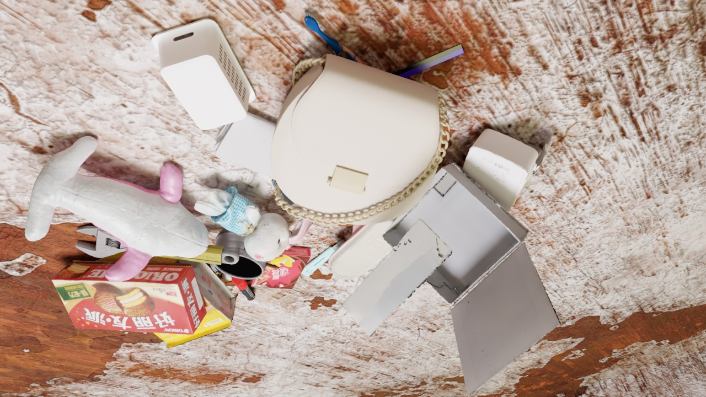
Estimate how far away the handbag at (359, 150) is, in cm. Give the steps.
Edges: (271, 141), (449, 141)
Actual size parallel to the image plane: about 23.4 cm
Size in the image = 449 - 271 = 178 px
Focal length: about 510 px
Distance = focal length * actual size / size in the image = 510 * 23.4 / 178 = 67.0 cm
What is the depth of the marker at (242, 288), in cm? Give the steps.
Edges: (232, 277), (253, 299)
Actual size parallel to the image plane: about 6.2 cm
Size in the image = sqrt((253 - 232)^2 + (299 - 277)^2) = 30 px
Distance = focal length * actual size / size in the image = 510 * 6.2 / 30 = 105.4 cm
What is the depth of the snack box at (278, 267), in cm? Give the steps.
Edges: (252, 285), (310, 248)
Actual size parallel to the image plane: about 13.6 cm
Size in the image = sqrt((310 - 252)^2 + (285 - 248)^2) = 69 px
Distance = focal length * actual size / size in the image = 510 * 13.6 / 69 = 100.5 cm
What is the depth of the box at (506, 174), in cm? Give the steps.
Edges: (550, 136), (498, 204)
Actual size parallel to the image plane: about 13.5 cm
Size in the image = sqrt((550 - 498)^2 + (204 - 136)^2) = 86 px
Distance = focal length * actual size / size in the image = 510 * 13.5 / 86 = 80.1 cm
